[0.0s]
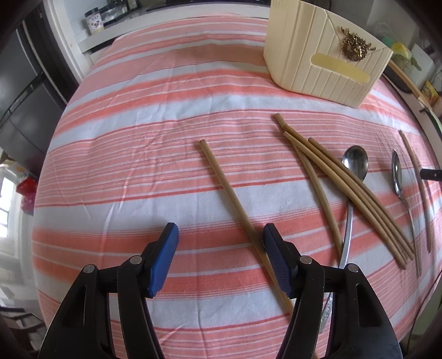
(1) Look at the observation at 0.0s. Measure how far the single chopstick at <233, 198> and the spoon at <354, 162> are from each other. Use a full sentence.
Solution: A straight line from the single chopstick at <233, 198> to the spoon at <354, 162> would be 5.0 inches long.
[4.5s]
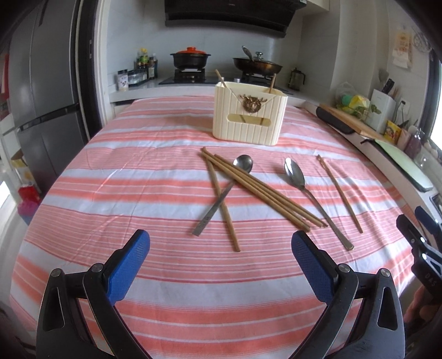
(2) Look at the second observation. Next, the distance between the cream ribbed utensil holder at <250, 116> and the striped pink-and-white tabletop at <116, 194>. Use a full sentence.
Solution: Measured point to point, the cream ribbed utensil holder at <250, 116> and the striped pink-and-white tabletop at <116, 194> are 12.0 inches apart.
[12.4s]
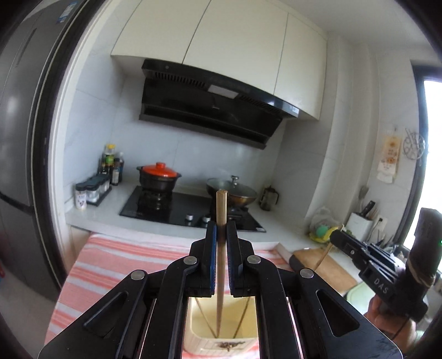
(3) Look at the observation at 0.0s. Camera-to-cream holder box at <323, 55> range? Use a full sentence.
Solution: The depth of the cream holder box at <323, 55> is 4.9 inches.
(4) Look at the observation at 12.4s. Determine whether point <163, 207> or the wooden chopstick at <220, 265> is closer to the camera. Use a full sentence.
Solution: Of the two, point <163, 207> and the wooden chopstick at <220, 265>, the one nearest the camera is the wooden chopstick at <220, 265>.
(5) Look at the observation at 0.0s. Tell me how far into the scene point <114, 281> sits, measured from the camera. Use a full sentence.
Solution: Seen from the camera, point <114, 281> lies at a depth of 2.4 inches.
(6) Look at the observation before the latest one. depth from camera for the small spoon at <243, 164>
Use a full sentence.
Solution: The distance from the camera to the small spoon at <243, 164> is 11.6 inches.
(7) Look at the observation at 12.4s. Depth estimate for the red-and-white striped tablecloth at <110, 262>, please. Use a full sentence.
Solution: The depth of the red-and-white striped tablecloth at <110, 262> is 17.5 inches.
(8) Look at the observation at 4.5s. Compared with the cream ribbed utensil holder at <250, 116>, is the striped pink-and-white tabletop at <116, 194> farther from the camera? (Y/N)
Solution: N
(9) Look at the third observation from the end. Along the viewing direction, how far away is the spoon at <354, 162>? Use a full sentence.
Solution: The spoon at <354, 162> is at a depth of 5.1 inches.
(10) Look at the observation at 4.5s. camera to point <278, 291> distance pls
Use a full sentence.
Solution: Point <278, 291> appears at a camera distance of 5.7 inches.
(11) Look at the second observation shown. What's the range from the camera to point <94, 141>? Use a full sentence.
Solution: Point <94, 141> has a depth from the camera of 14.1 inches.
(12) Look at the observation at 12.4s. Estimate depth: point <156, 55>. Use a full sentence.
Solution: The distance between the lens and point <156, 55> is 23.5 inches.
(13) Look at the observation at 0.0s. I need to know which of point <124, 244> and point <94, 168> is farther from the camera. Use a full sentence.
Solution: For point <124, 244> versus point <94, 168>, the deeper object is point <94, 168>.
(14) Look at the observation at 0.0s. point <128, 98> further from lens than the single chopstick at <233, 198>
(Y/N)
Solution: Y
